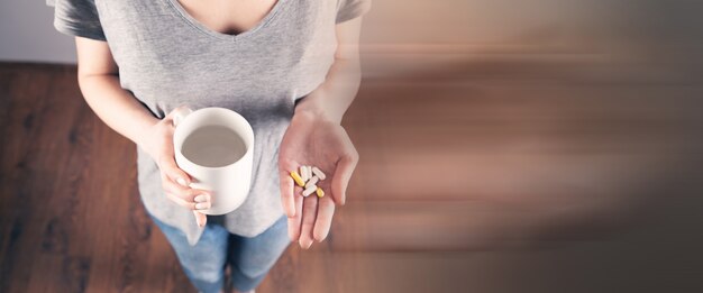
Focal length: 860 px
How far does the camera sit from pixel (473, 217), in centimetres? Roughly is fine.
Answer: 59
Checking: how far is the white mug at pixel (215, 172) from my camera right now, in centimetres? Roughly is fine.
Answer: 83
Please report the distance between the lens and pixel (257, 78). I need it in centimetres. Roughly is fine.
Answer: 90
